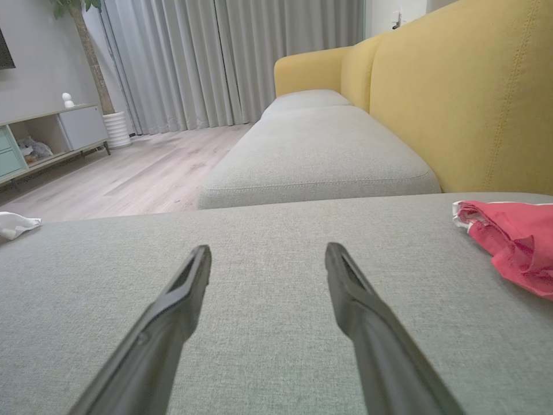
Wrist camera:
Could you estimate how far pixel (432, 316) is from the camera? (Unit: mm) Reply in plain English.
The z-distance from the camera to pixel (432, 316) is 211 millimetres.

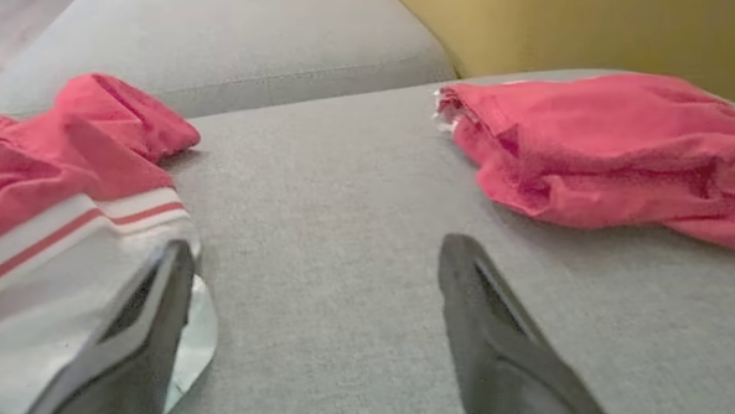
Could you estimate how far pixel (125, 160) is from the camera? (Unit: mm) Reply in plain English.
The z-distance from the camera to pixel (125, 160) is 258 millimetres.

